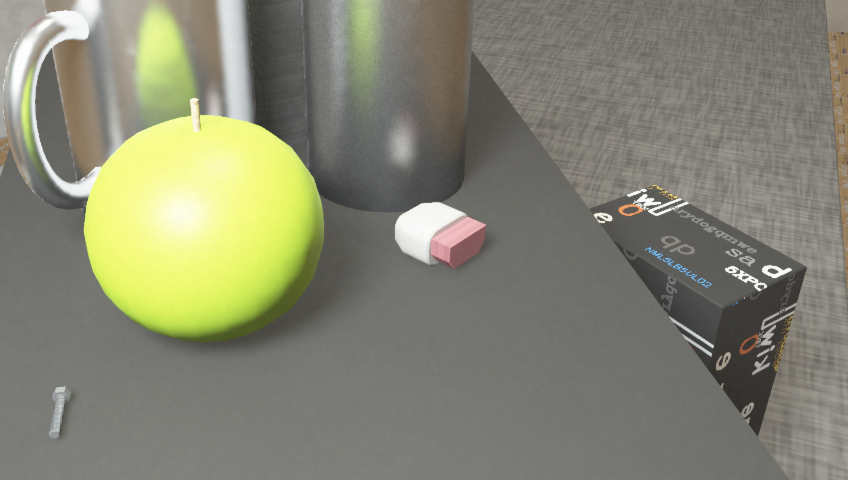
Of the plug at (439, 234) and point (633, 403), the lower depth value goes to point (633, 403).
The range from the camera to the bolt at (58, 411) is 284 mm.
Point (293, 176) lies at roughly 299 mm from the camera.
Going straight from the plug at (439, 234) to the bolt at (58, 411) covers 148 mm.
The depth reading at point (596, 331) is 332 mm.
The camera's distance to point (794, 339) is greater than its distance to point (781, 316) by 224 mm.
